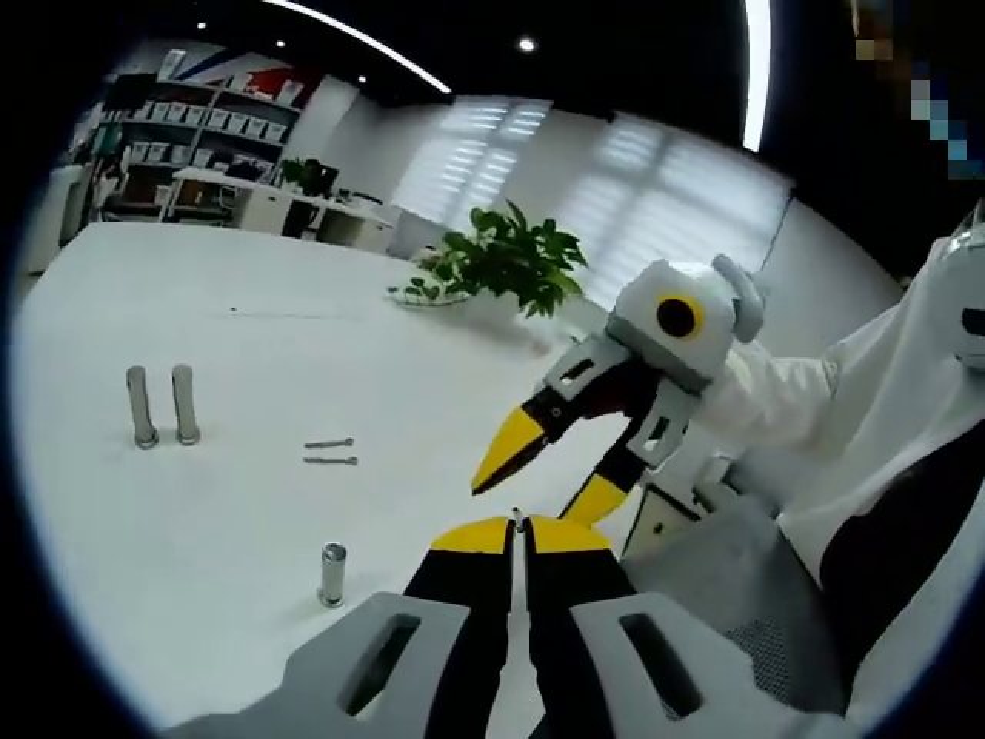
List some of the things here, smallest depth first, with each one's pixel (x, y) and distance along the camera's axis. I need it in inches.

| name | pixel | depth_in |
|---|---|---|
| silver metal cylinder | [333, 558] | 5.1 |
| green potted plant | [504, 254] | 30.6 |
| white window blind | [648, 191] | 84.2 |
| white window blind | [464, 162] | 118.0 |

